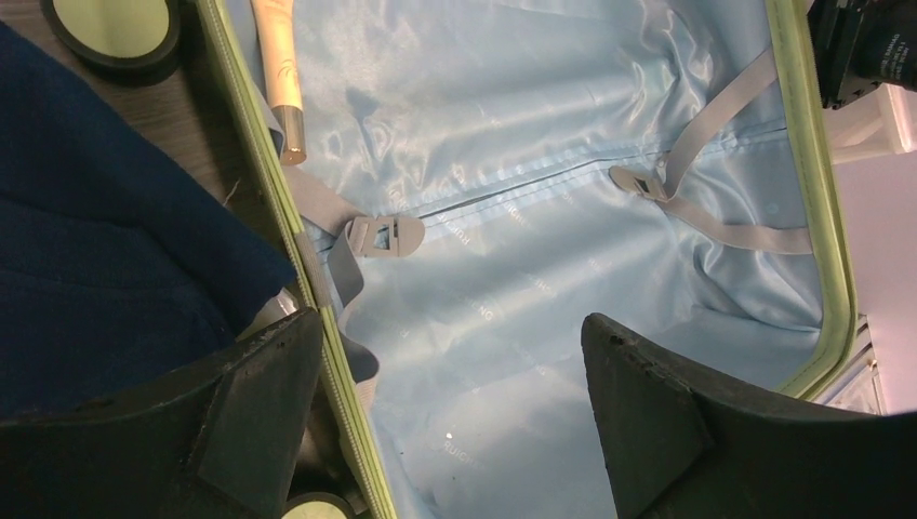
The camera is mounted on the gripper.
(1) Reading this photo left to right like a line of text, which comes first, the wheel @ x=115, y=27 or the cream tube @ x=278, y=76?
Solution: the wheel
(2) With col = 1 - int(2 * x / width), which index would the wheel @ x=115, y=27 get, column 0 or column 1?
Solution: column 1
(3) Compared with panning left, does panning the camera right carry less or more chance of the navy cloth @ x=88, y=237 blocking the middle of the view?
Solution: less
